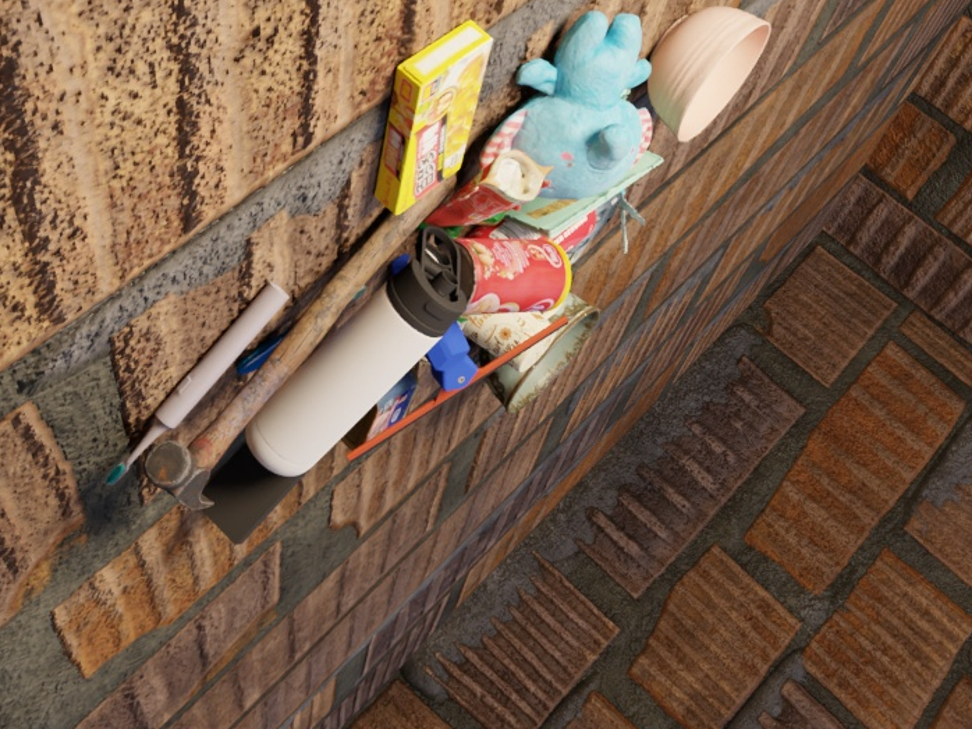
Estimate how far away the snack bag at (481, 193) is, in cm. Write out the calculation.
Edge pixels: (441, 228), (527, 154)
Physical size: about 9.6 cm
Size in the image = sqrt((527 - 441)^2 + (228 - 154)^2) = 113 px
Focal length: about 1280 px
Depth = focal length * physical size / size in the image = 1280 * 9.6 / 113 = 108.7 cm
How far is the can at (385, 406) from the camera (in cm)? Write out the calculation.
Edge pixels: (418, 374), (346, 446)
Physical size: about 9.9 cm
Size in the image = sqrt((418 - 346)^2 + (446 - 374)^2) = 102 px
Depth = focal length * physical size / size in the image = 1280 * 9.9 / 102 = 124.2 cm
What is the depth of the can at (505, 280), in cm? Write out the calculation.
Edge pixels: (453, 240), (569, 291)
Physical size: about 11.2 cm
Size in the image = sqrt((569 - 453)^2 + (291 - 240)^2) = 127 px
Depth = focal length * physical size / size in the image = 1280 * 11.2 / 127 = 112.9 cm
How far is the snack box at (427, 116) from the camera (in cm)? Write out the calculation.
Edge pixels: (447, 32), (403, 212)
Physical size: about 13.6 cm
Size in the image = sqrt((447 - 403)^2 + (212 - 32)^2) = 185 px
Depth = focal length * physical size / size in the image = 1280 * 13.6 / 185 = 94.1 cm
